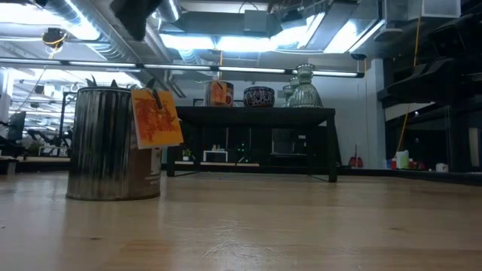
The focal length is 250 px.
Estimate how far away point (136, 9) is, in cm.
22.9
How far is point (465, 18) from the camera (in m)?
0.325
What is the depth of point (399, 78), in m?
0.443
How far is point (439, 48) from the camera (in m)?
0.370
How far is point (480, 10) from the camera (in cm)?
36.0
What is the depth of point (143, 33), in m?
0.225
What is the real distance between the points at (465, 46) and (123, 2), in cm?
43.1
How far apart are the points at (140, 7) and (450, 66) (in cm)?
38.3
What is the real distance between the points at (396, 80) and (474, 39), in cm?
12.6
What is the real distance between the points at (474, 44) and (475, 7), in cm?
8.7
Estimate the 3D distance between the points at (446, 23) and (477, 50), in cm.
5.5
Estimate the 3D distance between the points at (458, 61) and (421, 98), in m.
0.071
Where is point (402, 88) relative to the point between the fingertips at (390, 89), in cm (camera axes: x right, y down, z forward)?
1.2, -0.1, -0.8
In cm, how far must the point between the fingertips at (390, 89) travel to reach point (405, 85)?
1.9
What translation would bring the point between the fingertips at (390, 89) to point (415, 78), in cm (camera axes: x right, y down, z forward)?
2.7, -1.3, -1.3
